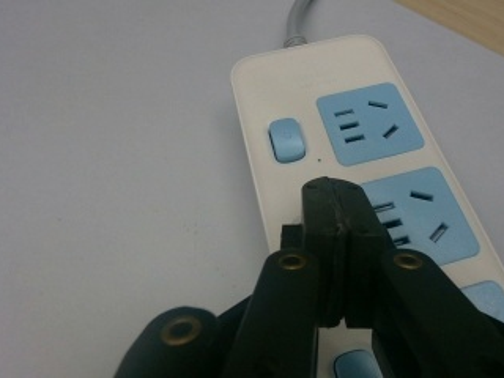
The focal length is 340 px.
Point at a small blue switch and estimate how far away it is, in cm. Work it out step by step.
Location: (285, 137)
Edges: (271, 144), (302, 136)
Apparent size = √((302 − 271)² + (144 − 136)²) = 32 px
Physical size ≈ 1.2 cm
Distance = focal length × physical size / apparent size = 340 × 1.2 / 32 = 12.8 cm
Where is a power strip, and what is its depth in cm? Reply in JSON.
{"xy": [329, 117], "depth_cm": 13.4}
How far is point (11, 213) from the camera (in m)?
0.151
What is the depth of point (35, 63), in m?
0.198
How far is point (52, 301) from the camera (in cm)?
13.2
